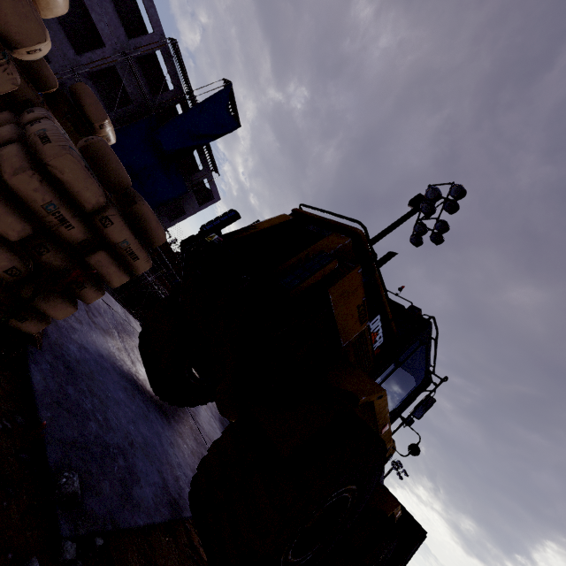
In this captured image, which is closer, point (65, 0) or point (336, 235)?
point (65, 0)

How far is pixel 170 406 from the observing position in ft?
15.3

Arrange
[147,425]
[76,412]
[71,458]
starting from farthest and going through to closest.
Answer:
[147,425], [76,412], [71,458]

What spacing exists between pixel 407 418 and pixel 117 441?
472 centimetres

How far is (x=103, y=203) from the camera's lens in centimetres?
181

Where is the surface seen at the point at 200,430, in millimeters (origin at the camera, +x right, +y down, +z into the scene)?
(-1608, 2864, 5504)

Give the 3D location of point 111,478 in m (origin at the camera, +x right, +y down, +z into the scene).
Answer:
(-1.27, 1.45, 2.10)

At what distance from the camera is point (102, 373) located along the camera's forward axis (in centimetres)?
310

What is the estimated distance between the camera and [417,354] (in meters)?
5.45

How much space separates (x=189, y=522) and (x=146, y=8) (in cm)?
3142

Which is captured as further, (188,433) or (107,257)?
(188,433)

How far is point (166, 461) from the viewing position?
3.18 m

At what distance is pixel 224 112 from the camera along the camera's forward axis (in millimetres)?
27859

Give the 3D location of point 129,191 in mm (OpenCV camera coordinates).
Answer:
(-1235, -737, 2277)

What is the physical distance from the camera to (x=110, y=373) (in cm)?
329

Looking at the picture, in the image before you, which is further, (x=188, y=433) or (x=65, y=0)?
(x=188, y=433)

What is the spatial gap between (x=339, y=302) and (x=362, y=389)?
2.70 feet

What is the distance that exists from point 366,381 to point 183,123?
98.0 ft

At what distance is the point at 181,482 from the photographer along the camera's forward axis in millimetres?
3180

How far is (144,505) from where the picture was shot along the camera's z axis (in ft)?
7.41

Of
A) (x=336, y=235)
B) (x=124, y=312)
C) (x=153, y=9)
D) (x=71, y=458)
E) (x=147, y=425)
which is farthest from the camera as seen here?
(x=153, y=9)

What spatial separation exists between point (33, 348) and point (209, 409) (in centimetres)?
654

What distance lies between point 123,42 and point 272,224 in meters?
28.4
